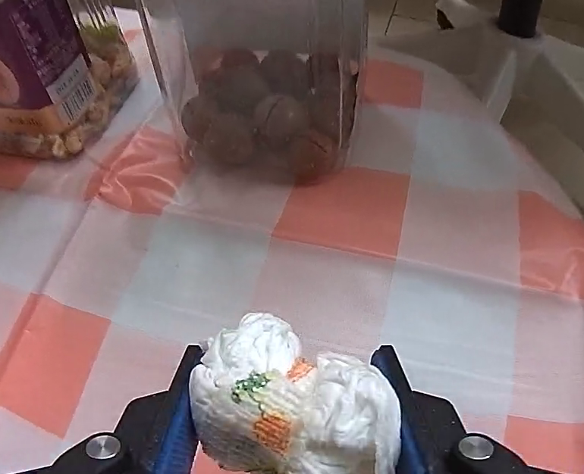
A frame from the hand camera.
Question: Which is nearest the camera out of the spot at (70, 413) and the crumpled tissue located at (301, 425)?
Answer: crumpled tissue located at (301, 425)

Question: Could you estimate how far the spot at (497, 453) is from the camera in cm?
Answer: 7.3

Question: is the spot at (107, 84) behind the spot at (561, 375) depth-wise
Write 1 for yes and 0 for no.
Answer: 1

